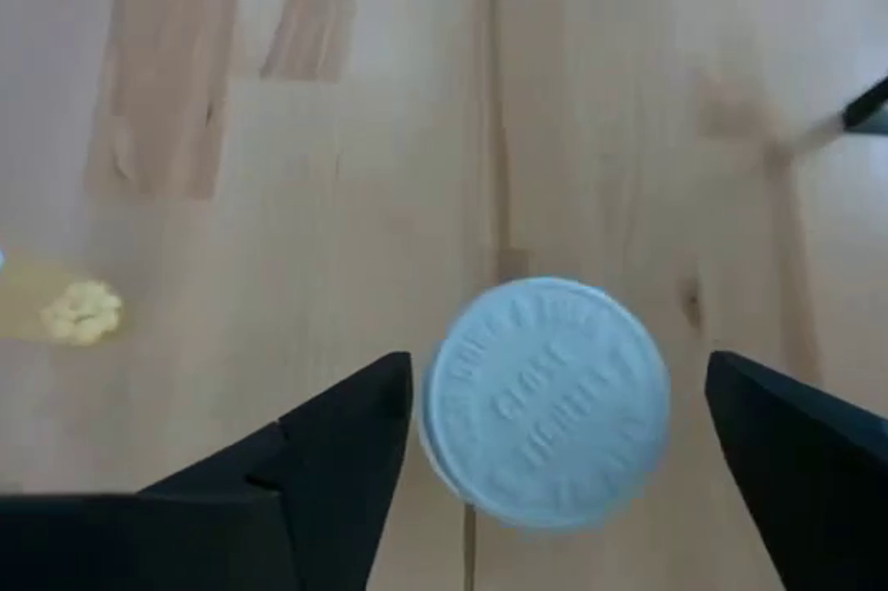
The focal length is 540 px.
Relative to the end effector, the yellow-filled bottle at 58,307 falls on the left.
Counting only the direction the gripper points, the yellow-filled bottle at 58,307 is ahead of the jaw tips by 63 millimetres.
